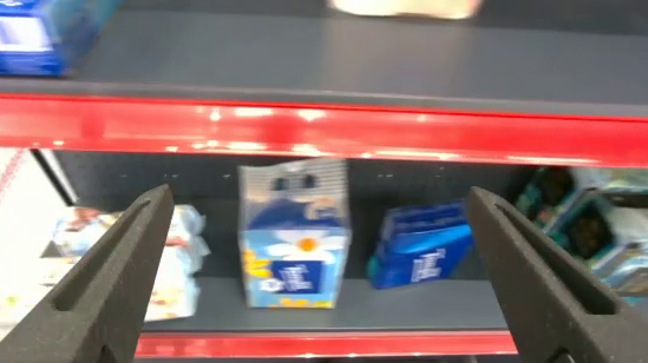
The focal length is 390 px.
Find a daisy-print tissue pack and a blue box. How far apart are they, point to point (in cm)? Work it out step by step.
Daisy-print tissue pack: at (295, 235), depth ≈ 48.8 cm
Blue box: at (426, 236), depth ≈ 56.6 cm
Gap in the image plane ≈ 19.0 cm
Depth gap = 56.6 − 48.8 = 7.8 cm
Total distance = √(gap in the image plane² + depth gap²) = √(19.0² + 7.8²) = 20.5 cm
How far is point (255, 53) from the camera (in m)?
0.335
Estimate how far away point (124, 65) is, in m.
0.308
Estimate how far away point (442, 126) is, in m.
0.302
